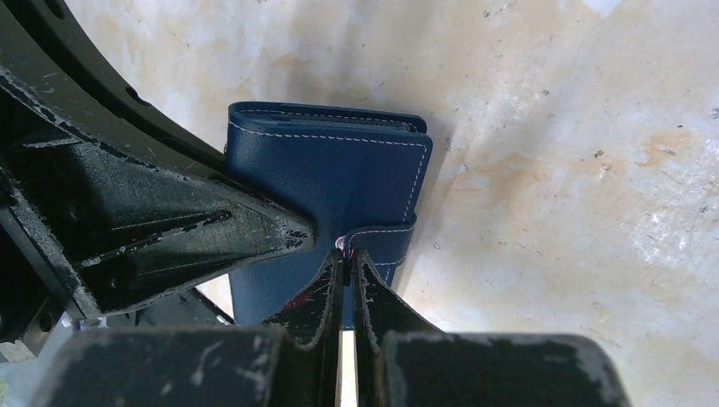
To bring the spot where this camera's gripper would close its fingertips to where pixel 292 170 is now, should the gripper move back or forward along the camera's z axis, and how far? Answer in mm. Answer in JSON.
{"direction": "back", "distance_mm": 19}

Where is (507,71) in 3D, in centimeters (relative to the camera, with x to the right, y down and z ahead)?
(5.5, -5.0, 13.5)

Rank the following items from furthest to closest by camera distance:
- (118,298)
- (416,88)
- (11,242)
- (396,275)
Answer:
(396,275) > (416,88) > (118,298) > (11,242)

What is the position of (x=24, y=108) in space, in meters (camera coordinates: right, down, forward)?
(-0.086, -0.025, 0.093)

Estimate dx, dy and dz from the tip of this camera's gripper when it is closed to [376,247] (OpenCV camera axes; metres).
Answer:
(0.011, -0.003, 0.005)

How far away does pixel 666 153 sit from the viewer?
0.391 ft

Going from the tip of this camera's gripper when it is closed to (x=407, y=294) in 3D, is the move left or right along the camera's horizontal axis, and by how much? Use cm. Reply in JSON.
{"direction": "right", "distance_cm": 2.8}

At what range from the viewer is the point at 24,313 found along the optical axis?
0.356 feet

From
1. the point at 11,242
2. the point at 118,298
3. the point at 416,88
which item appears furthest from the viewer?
the point at 416,88

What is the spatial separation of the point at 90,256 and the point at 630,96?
7.22 inches

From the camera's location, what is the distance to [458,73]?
0.14m

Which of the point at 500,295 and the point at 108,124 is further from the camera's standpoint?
the point at 500,295

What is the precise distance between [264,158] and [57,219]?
0.06 meters

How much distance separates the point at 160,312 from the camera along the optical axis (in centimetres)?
27.7

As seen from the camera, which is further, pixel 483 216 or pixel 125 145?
pixel 483 216

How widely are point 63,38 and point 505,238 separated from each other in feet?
0.56

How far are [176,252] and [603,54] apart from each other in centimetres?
16.1

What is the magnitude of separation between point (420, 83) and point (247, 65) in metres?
0.10

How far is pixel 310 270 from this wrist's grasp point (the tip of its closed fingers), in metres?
0.02

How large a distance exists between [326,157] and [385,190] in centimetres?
2.7

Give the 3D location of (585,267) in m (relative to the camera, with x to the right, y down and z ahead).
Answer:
(0.087, 0.024, 0.140)

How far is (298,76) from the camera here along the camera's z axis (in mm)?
179

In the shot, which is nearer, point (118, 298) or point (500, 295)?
point (118, 298)

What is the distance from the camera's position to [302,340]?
0.07 m

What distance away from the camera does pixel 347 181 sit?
0.14m

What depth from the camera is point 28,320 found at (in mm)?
108

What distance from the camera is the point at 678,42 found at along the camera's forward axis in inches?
4.36
